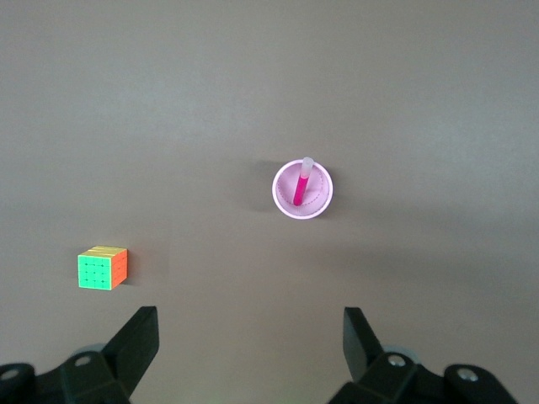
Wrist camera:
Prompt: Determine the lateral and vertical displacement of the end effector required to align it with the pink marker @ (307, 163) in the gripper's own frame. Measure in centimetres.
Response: 6.1 cm right, 9.5 cm up

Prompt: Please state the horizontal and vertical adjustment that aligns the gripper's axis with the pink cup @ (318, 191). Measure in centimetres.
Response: 9.3 cm right, 5.0 cm up

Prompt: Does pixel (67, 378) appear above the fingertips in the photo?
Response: no

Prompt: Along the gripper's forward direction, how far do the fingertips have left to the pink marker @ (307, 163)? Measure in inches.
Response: about 12.4 in

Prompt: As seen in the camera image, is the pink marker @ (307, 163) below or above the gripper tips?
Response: above

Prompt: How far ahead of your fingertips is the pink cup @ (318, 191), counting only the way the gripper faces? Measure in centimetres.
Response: about 42.1 cm

